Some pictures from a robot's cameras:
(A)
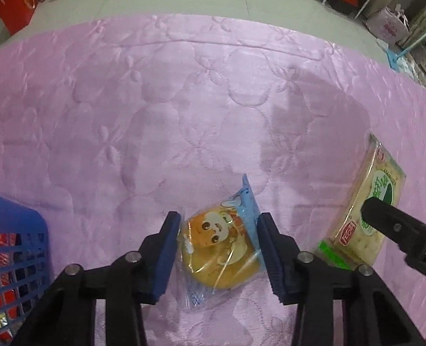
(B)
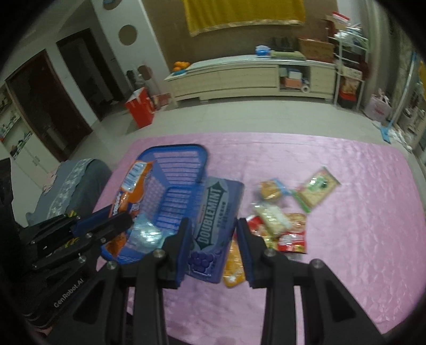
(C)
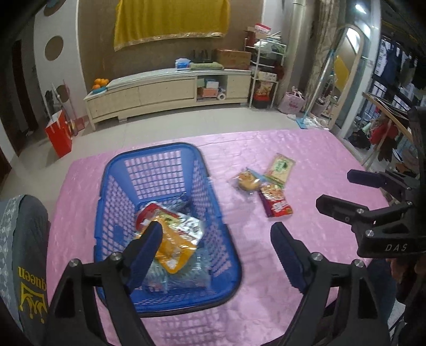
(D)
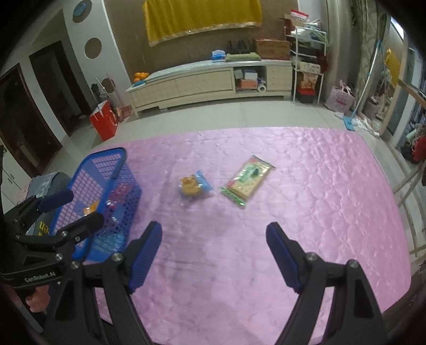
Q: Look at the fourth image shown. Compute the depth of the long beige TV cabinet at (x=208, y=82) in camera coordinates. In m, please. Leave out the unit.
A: 1.367
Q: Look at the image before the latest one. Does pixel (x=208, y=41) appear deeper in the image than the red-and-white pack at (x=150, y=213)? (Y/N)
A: Y
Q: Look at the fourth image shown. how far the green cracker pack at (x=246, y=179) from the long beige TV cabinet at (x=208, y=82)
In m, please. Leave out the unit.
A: 1.382
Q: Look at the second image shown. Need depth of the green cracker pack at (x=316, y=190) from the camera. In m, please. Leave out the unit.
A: 0.318
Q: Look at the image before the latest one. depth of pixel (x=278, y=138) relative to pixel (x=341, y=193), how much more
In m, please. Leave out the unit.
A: 0.159
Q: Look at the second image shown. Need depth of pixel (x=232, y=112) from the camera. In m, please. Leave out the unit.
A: 1.389
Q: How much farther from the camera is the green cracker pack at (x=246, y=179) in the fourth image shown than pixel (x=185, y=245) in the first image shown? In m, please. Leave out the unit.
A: 0.245
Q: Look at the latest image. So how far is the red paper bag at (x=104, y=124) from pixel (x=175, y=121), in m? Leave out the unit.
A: 0.816
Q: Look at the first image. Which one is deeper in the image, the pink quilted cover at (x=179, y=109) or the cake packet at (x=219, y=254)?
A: pink quilted cover
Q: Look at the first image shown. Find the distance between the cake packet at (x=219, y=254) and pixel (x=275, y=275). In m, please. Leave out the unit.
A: 0.041
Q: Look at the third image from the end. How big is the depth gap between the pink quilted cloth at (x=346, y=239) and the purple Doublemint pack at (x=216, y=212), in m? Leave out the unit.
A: 0.126
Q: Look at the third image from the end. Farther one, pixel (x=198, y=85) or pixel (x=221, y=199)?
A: pixel (x=198, y=85)
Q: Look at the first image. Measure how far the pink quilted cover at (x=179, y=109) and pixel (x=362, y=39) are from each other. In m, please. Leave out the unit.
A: 1.458
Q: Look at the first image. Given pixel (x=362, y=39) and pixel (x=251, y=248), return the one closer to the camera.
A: pixel (x=251, y=248)
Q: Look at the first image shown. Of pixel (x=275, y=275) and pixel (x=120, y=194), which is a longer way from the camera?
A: pixel (x=120, y=194)
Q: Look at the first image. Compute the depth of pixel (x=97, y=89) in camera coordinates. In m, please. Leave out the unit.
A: 0.157
